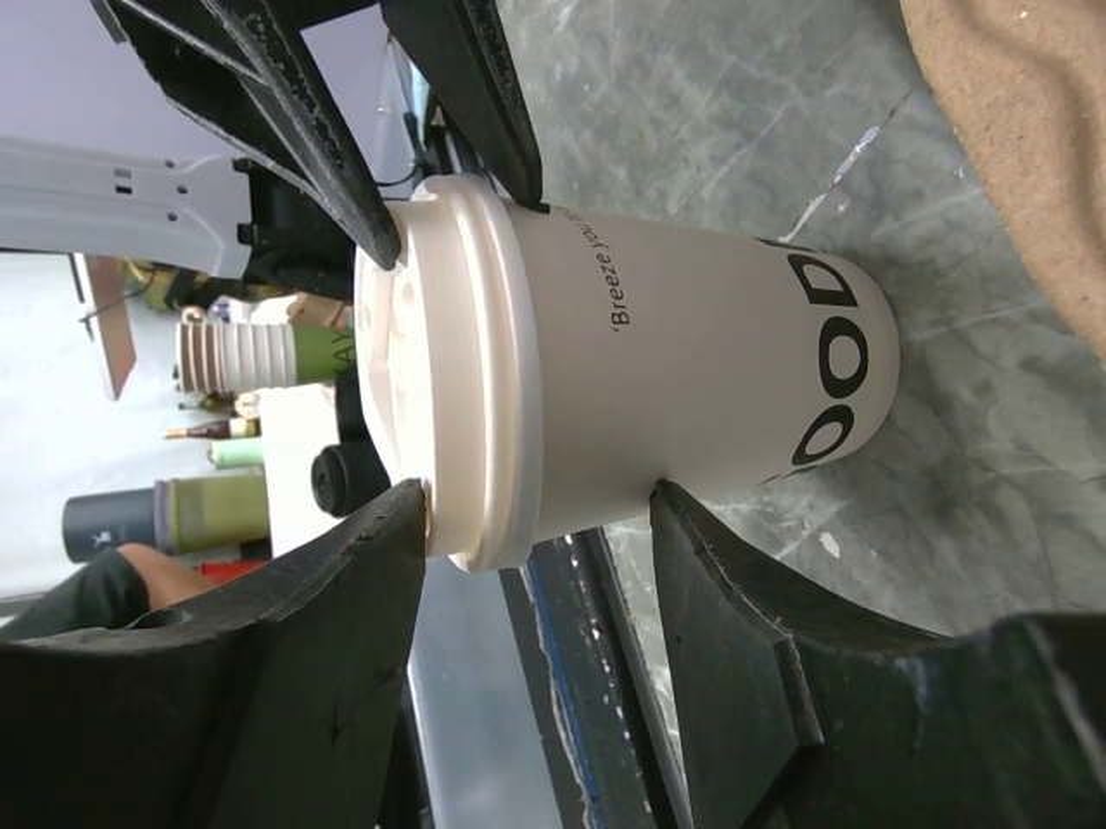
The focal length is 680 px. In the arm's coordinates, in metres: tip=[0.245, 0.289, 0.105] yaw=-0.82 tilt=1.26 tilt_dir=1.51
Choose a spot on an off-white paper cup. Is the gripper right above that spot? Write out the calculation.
Off-white paper cup: pixel (692, 363)
Spot straight below the gripper: (778, 469)
Offset right in the picture ~ 0.019 m (measured parallel to the ground, though from here the point appears left of the landing spot)
Offset up in the picture ~ 0.029 m
Picture right, in the arm's axes = (cos(yaw), sin(yaw)) = (cos(-0.82), sin(-0.82)) = (0.682, -0.731)
Picture up, in the arm's axes = (-sin(yaw), cos(yaw)) = (0.731, 0.682)
Move = offset right * picture right + offset up * picture up = 0.019 * (0.682, -0.731) + 0.029 * (0.731, 0.682) = (0.034, 0.006) m
Goal = tip + move = (0.245, 0.289) + (0.034, 0.006) = (0.279, 0.295) m
Length of the move = sqrt(0.034**2 + 0.006**2) = 0.035 m
Lined up (within 0.02 m)? 0.035 >= 0.02, so no
